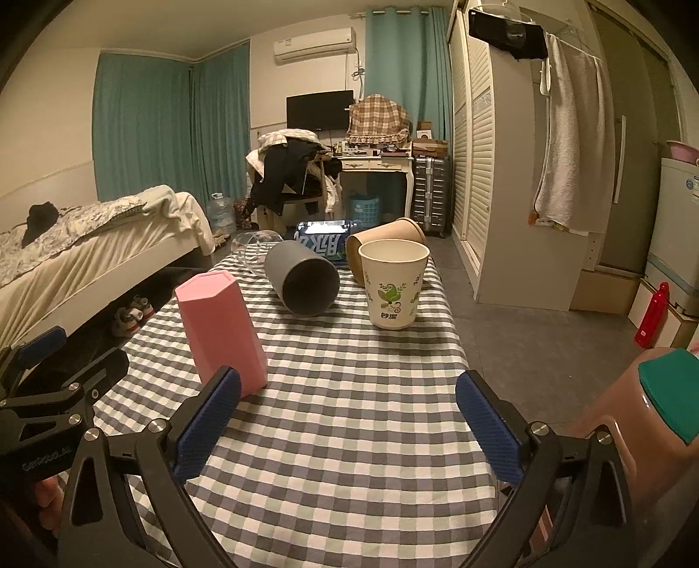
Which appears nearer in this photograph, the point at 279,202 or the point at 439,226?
the point at 279,202

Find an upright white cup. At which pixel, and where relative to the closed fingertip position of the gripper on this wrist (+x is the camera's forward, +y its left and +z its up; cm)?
[395, 284], offset (12.4, -4.2, 4.5)

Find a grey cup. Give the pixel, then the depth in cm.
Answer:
(302, 279), 35.1 cm

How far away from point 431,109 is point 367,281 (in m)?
2.671

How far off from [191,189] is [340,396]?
3.781m

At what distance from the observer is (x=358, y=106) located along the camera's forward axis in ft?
7.232

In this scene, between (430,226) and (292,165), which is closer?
(292,165)

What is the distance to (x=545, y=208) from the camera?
96.8 centimetres

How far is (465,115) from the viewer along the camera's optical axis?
1.622 metres

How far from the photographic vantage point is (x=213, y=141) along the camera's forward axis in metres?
2.820

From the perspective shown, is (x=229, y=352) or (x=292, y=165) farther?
(x=292, y=165)

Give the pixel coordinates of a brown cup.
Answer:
[370, 239]

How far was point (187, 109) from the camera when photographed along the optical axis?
247.4 centimetres

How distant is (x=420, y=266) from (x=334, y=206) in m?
1.823

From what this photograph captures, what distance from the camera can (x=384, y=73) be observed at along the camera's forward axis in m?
2.020

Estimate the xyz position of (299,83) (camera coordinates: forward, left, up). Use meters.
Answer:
(2.250, 0.548, 2.293)

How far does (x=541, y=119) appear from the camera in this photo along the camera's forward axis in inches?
31.16

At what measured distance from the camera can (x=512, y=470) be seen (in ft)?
0.187

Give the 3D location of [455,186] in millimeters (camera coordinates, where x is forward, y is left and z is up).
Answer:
(2171, -955, 962)

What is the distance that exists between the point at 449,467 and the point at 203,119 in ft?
13.402
